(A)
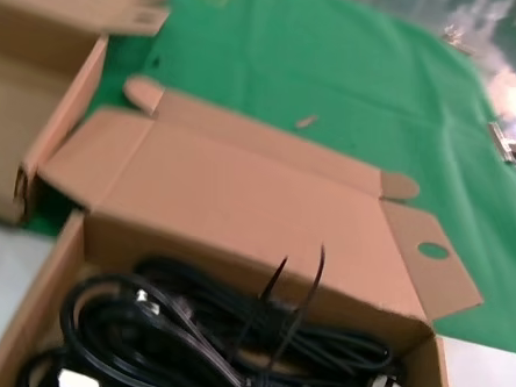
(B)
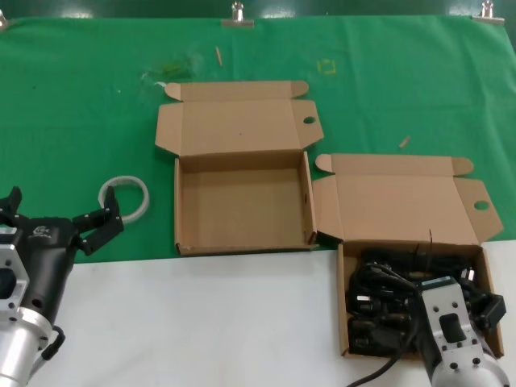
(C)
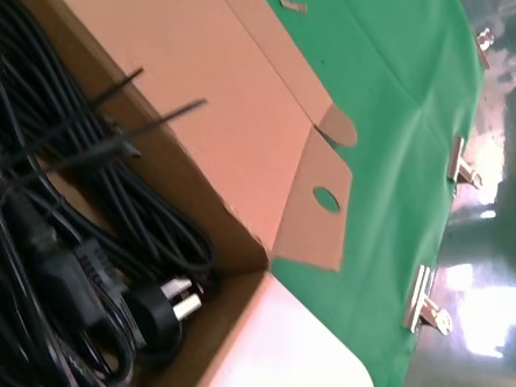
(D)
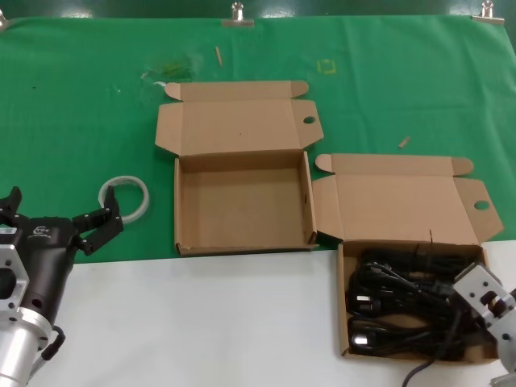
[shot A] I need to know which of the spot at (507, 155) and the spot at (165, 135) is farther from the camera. spot at (507, 155)
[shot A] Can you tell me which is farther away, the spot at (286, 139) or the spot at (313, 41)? spot at (313, 41)
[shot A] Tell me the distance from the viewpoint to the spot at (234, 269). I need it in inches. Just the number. 11.7
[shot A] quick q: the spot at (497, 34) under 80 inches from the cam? no
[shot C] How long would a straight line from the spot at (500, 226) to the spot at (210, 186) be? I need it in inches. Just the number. 119.3
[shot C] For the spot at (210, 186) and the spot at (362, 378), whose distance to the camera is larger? spot at (362, 378)
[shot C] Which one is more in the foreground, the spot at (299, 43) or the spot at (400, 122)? spot at (299, 43)
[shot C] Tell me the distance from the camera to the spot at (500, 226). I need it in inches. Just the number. 112.6
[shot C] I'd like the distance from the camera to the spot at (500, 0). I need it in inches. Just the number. 158.5
